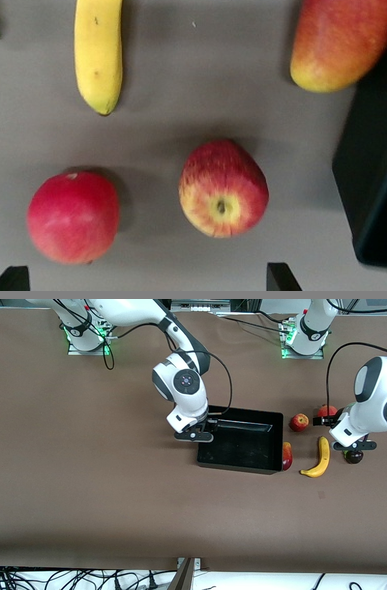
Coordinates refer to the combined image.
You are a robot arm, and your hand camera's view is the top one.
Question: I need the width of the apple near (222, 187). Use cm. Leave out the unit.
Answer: 6.7

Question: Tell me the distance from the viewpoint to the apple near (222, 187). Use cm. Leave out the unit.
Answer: 29.6

